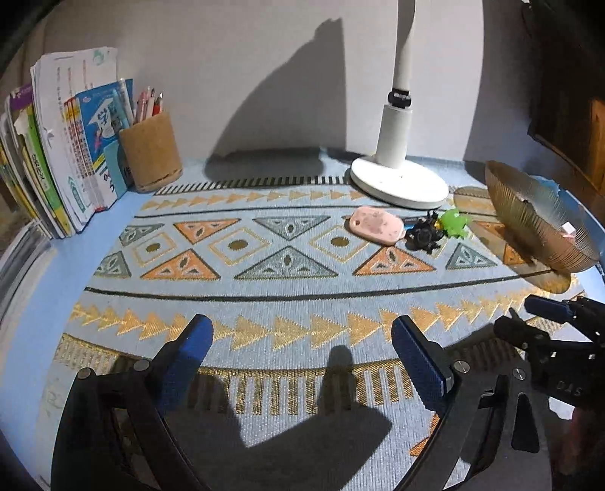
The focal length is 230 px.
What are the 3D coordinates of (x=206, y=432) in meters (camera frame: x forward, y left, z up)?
(0.098, 0.055, -0.107)

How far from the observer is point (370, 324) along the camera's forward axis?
15.7 centimetres

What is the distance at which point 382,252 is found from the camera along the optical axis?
0.21 meters

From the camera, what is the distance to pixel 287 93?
318mm

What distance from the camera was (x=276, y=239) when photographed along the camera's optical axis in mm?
228

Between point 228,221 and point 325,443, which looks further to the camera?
point 228,221

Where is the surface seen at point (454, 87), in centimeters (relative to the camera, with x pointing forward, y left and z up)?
(27.9, -29.2, 31.2)

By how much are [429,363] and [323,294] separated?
11.3cm

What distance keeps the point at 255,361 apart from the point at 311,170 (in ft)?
0.97

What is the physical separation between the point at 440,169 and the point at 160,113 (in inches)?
20.31

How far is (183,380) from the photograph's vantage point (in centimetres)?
7.3

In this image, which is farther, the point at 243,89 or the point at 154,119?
the point at 243,89

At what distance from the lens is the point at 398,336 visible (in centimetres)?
10.2

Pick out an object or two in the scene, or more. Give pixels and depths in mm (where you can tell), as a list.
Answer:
- patterned mat (287, 287): 183 mm
- white desk lamp (399, 178): 306 mm
- green toy dinosaur (453, 223): 232 mm
- cork pen holder (151, 151): 283 mm
- ribbed amber bowl (529, 215)

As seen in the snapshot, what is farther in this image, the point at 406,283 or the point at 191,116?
the point at 191,116

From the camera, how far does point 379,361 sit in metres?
0.14

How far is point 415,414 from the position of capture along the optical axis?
0.345ft

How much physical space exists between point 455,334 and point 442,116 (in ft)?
1.32
